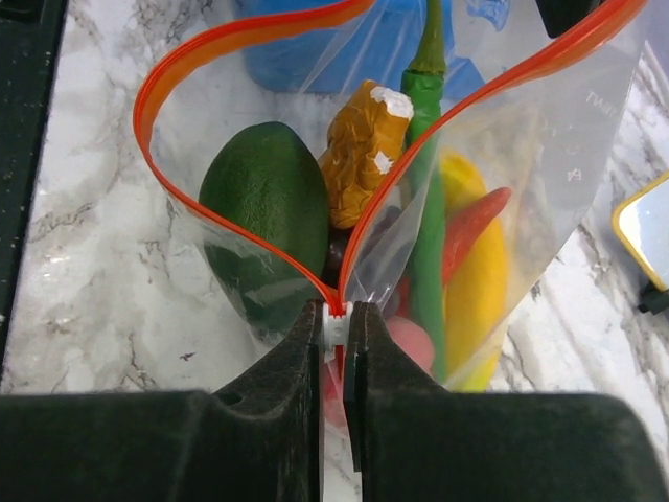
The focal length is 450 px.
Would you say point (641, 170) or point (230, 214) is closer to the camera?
point (230, 214)

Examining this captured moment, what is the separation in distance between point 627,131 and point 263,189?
21.24 inches

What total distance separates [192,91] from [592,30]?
309 millimetres

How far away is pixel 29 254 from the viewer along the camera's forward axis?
27.8 cm

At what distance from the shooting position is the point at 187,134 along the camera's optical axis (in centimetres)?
34.3

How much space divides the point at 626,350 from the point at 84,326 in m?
0.434

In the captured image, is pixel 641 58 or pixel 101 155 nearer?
pixel 101 155

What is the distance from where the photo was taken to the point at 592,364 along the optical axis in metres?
0.377

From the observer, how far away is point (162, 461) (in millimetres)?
31

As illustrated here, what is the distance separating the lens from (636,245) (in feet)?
1.349

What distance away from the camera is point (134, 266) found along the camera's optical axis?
294 millimetres

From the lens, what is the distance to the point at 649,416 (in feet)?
1.229

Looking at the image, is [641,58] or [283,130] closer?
[283,130]

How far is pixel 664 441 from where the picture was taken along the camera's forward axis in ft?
1.210

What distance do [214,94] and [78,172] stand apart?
0.386 ft

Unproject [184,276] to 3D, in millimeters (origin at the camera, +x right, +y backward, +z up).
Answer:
(-97, -301, -17)

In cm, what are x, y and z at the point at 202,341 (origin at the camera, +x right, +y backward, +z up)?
(-8.2, -28.9, -5.7)

